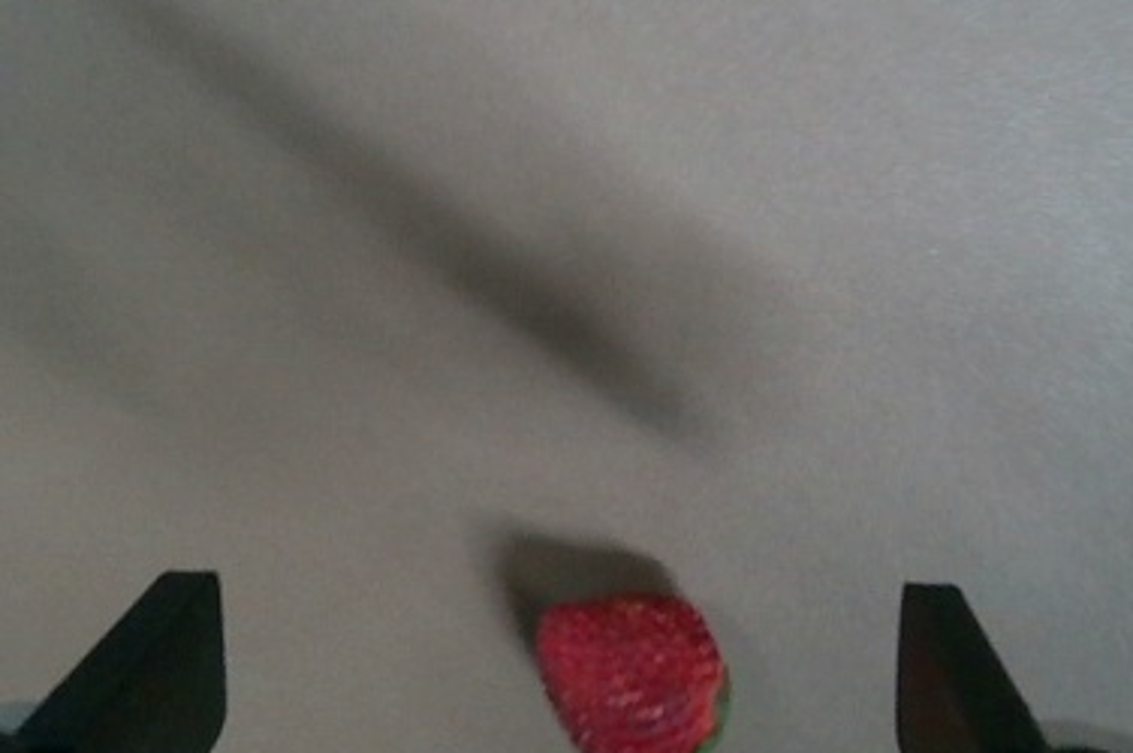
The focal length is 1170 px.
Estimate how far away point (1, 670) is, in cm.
21.7
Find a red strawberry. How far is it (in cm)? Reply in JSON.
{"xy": [631, 664], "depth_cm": 20.5}
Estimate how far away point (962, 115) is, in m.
0.193
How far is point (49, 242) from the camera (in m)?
0.198
